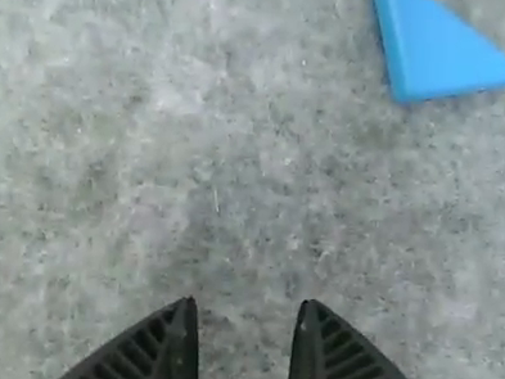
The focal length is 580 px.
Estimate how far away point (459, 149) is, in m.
0.153
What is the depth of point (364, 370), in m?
0.105
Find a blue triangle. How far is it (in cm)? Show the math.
Pixel: (437, 43)
Opposite edges: (393, 97), (456, 16)
Apparent span = √((456 − 393)² + (97 − 16)²) = 103 px
Actual span ≈ 2.5 cm
Depth = focal length × actual span / apparent span = 580 × 2.5 / 103 = 14.1 cm
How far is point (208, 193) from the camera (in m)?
0.143
